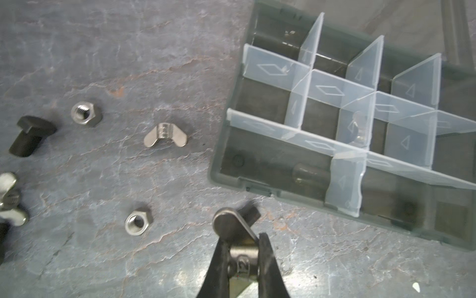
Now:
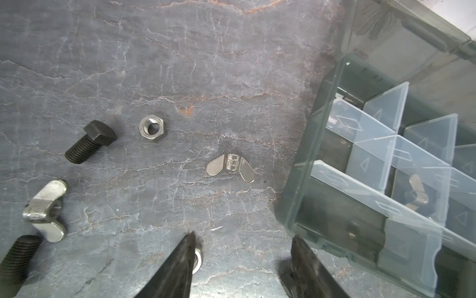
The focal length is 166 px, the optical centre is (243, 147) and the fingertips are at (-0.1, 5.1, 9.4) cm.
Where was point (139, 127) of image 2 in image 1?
[72, 115]
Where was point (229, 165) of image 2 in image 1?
[161, 133]
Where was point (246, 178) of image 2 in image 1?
[178, 142]
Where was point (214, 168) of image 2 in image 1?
[150, 140]
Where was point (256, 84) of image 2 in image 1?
[183, 53]
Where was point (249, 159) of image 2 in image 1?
[185, 126]
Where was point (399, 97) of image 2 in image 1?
[317, 30]
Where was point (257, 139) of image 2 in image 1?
[191, 106]
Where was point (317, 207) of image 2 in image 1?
[259, 158]
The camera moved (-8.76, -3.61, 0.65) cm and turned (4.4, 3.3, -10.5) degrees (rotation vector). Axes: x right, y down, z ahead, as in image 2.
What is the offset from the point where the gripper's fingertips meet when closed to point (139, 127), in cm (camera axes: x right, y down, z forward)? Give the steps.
In image 1: (72, 115)
Lens distortion: small
Corrected for the turn = (72, 115) rotated by (-4.4, -3.3, 10.5) degrees = (63, 94)
Parallax in x = 63 - 139 = -76 px
Pixels from centre = 63 - 243 = -180 px
Depth = (focal length * move right - pixels from centre * move ahead) / parallax = (166 * (-8.76) - (-180) * 0.65) / (-76) = (-1454.16 - (-117)) / (-76) = -1337.16 / (-76) = 17.6 cm
Right of the camera: about -11.1 cm
Down from the camera: about -1.9 cm
From the fingertips = (right, down, depth) - fingertips = (-11.1, -1.9, 17.6) - (-0.1, 5.1, 9.4) = (-11.0, -7.0, 8.2) cm
If I closed now, would that point be between the fingertips? no
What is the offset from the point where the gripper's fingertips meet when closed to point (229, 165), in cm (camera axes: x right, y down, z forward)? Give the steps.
In image 1: (161, 133)
Lens distortion: small
Corrected for the turn = (161, 133) rotated by (-4.4, -3.3, 10.5) degrees = (152, 130)
Parallax in x = 152 - 229 = -77 px
Pixels from centre = 152 - 243 = -91 px
Depth = (focal length * move right - pixels from centre * move ahead) / parallax = (166 * (-8.76) - (-91) * 0.65) / (-77) = (-1454.16 - (-59.15)) / (-77) = -1395.01 / (-77) = 18.1 cm
Right of the camera: about -1.5 cm
Down from the camera: about 1.8 cm
From the fingertips = (right, down, depth) - fingertips = (-1.5, 1.8, 18.1) - (-0.1, 5.1, 9.4) = (-1.4, -3.3, 8.7) cm
If I closed now, would that point be between the fingertips? no
